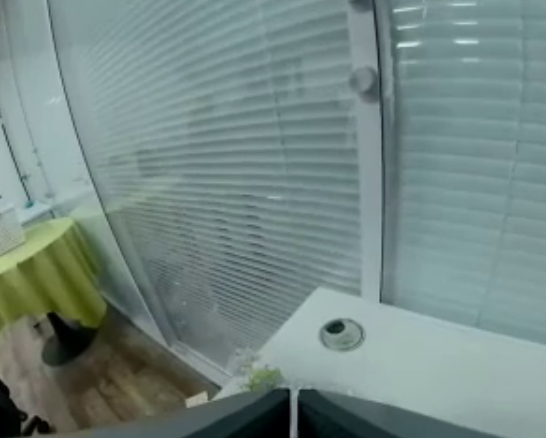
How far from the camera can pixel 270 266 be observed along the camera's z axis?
1.953 feet

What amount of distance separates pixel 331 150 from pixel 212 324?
2.522 ft

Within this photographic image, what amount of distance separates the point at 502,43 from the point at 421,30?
89 millimetres

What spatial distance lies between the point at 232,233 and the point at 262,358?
0.316 meters

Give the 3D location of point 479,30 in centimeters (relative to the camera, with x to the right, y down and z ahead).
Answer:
(21.2, -21.0, 23.3)

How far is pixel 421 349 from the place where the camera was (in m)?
0.321

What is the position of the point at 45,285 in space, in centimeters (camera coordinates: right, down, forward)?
(-120.9, 31.1, 126.8)

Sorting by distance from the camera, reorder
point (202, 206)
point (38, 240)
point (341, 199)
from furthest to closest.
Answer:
point (38, 240)
point (202, 206)
point (341, 199)

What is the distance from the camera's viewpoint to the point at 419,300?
393mm

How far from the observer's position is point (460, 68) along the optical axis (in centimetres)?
26.1

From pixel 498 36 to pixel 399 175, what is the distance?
0.662ft

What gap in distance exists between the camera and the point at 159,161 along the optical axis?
2.311 ft

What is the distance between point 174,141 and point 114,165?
39.8 centimetres

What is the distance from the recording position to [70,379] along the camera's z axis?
1.354 m

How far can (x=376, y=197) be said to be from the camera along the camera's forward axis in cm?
36.8

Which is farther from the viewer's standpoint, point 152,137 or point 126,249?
point 126,249

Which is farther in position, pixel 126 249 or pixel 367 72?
pixel 126 249

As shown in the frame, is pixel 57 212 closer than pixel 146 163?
No

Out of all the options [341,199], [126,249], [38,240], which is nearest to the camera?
[341,199]

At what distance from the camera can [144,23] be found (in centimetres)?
54.2

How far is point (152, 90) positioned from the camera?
2.010ft

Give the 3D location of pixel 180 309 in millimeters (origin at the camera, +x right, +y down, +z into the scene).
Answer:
(-376, 355, 1073)

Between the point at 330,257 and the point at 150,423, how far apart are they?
43.3 cm
